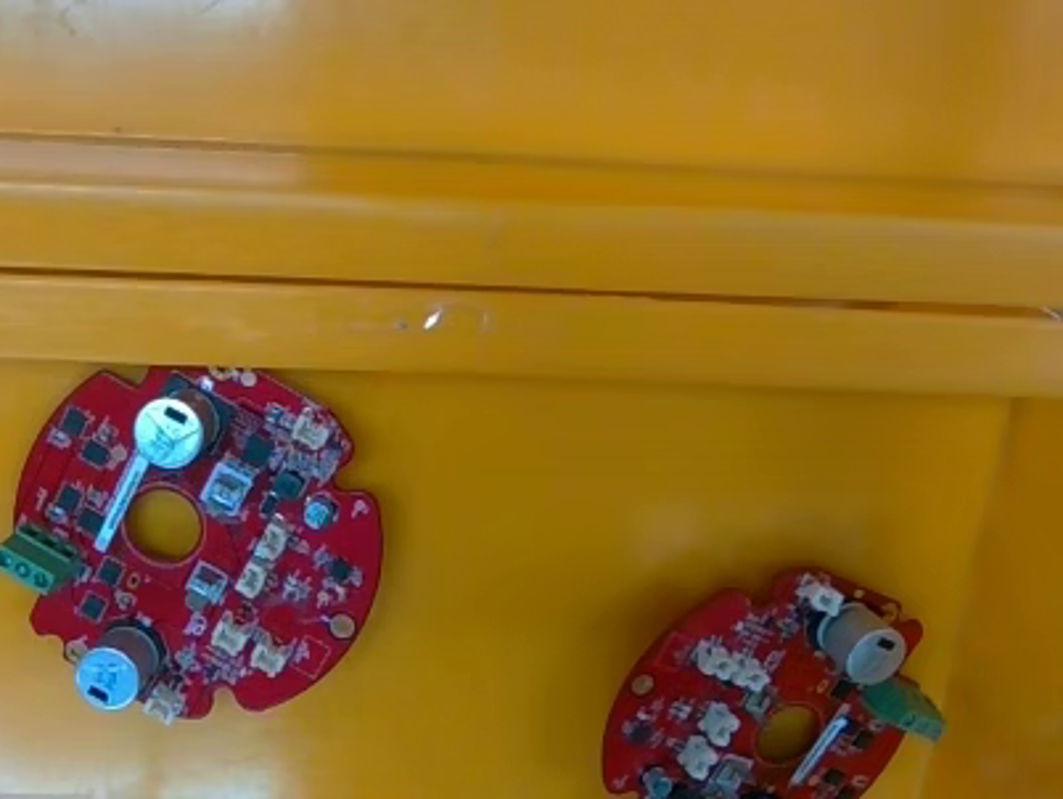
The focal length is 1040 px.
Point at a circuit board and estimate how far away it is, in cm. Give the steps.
Location: (276, 575)
Edges: (40, 433), (356, 636)
Size in pixels = sqrt((356 - 40)^2 + (636 - 433)^2) = 376 px
Real size ≈ 9.1 cm
Depth = focal length * real size / size in pixels = 1040 * 9.1 / 376 = 25.2 cm
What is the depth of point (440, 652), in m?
0.277
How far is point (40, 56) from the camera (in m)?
0.226
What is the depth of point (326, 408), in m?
0.245
